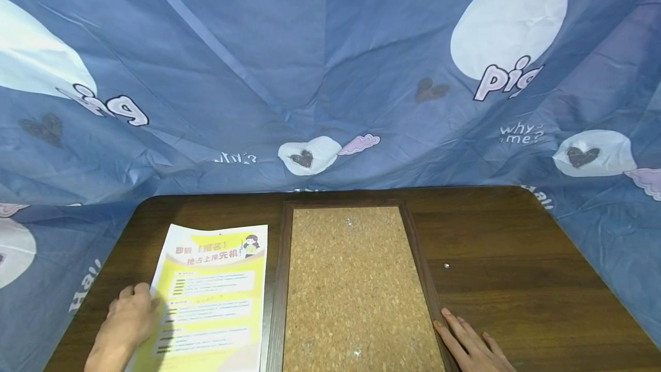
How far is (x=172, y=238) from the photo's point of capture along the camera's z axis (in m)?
0.522

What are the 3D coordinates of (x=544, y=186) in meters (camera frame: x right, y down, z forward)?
(0.526, -0.002, 0.646)

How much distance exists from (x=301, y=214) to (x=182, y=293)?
28.1 cm

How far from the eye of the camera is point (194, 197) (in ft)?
2.129

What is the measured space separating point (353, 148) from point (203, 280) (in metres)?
0.407

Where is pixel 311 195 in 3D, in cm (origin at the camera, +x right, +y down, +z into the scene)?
(-5.4, 2.6, 65.3)

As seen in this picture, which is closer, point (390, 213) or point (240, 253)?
point (240, 253)

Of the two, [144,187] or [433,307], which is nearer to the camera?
[433,307]

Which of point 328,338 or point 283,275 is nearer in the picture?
point 328,338

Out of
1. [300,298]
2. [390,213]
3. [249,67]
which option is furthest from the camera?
[390,213]

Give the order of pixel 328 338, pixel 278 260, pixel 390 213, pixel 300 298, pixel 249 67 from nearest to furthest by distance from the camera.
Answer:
pixel 249 67 < pixel 328 338 < pixel 300 298 < pixel 278 260 < pixel 390 213

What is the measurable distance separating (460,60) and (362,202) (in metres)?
0.367

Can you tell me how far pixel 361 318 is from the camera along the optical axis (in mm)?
450

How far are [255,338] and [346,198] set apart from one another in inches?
14.38

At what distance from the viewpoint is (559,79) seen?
45.6 cm

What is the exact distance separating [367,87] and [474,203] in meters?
0.470

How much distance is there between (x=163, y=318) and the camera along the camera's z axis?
1.484 feet

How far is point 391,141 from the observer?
0.530 metres

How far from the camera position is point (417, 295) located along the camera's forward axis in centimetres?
47.9

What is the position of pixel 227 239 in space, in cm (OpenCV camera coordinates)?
(-22.9, 12.8, 56.3)

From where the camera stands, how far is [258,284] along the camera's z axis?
49.8 cm

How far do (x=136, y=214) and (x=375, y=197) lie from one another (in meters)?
0.586

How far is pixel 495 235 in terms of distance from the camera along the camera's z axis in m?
0.595
